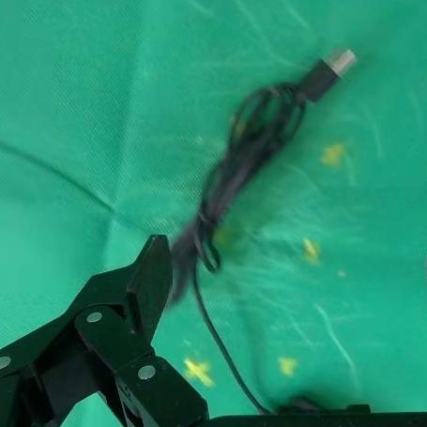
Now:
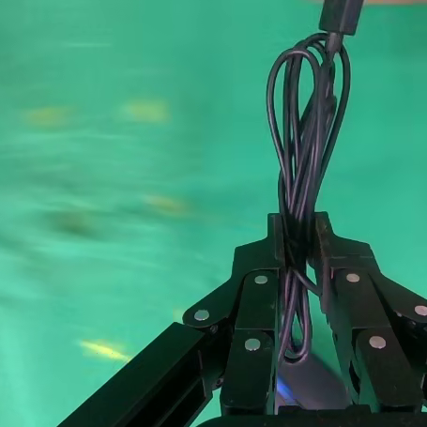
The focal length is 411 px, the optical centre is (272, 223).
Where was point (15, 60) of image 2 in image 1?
[258, 57]
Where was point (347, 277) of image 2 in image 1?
on the gripper
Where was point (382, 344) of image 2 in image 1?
on the gripper
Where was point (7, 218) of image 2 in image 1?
[182, 207]
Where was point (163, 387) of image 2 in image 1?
on the gripper
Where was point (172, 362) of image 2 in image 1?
on the gripper
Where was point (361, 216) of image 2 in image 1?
out of view
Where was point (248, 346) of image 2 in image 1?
on the gripper
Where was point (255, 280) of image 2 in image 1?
on the gripper
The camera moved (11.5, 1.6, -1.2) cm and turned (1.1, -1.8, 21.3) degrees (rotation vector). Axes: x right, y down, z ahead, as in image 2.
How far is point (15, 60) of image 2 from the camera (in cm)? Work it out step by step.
Match in image 1: (258, 57)
Lens distortion: small
With the camera's turn undone = (258, 57) rotated by (-1.1, 1.8, -21.3) degrees = (213, 80)
Parallax in x = 213 − 15 = 198 px
Pixels from centre = 213 − 272 = -59 px
Depth = (focal length × move right − pixels from centre × move ahead) / parallax = (411 × 11.5 − (-59) × (-1.2)) / 198 = (4726.5 − 70.8) / 198 = 4655.7 / 198 = 23.5 cm
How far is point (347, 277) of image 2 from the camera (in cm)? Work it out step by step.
Match in image 1: it moves with the camera, so can't triangulate
Depth ≈ 11.5 cm
